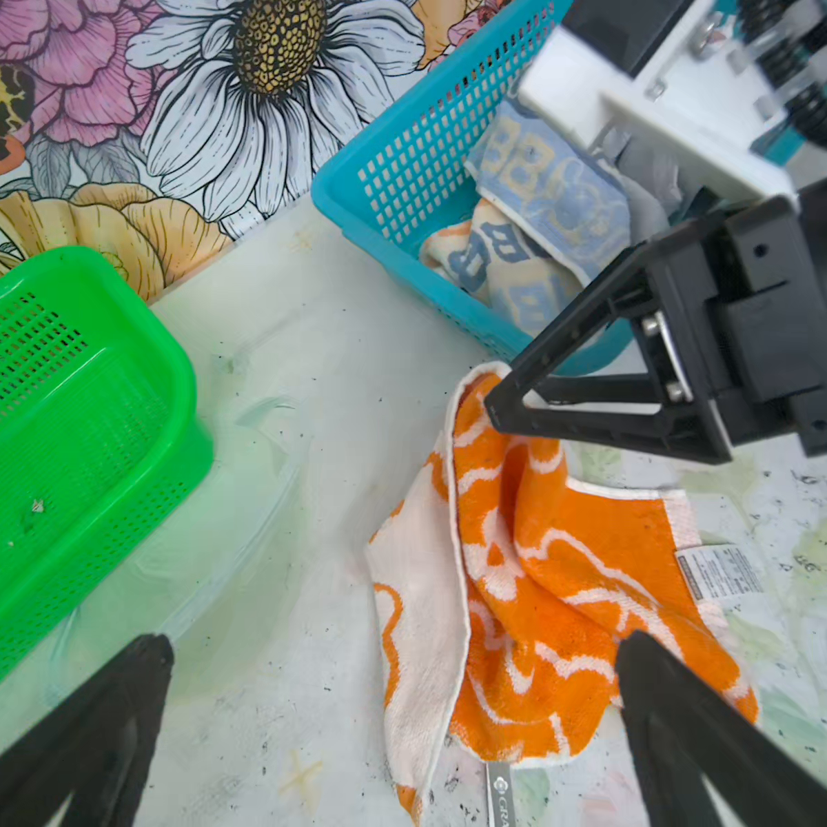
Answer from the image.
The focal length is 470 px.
Prompt: Which gripper-frame move puts the fingers right at the blue basket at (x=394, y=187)?
Response: Right 0.006 metres, up 0.059 metres and forward 0.387 metres.

Prompt: Does the care label at (x=721, y=573) sit on the left-hand side of the gripper in this picture? Yes or no?
Response: No.

Prompt: What distance lies between the orange-flowered towel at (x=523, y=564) and the tips of the gripper?
Response: Approximately 0.171 metres.

Prompt: With 0.091 metres more along my pointing direction, would I still be short of the care label at (x=721, y=573)? Yes or no?
Response: Yes.

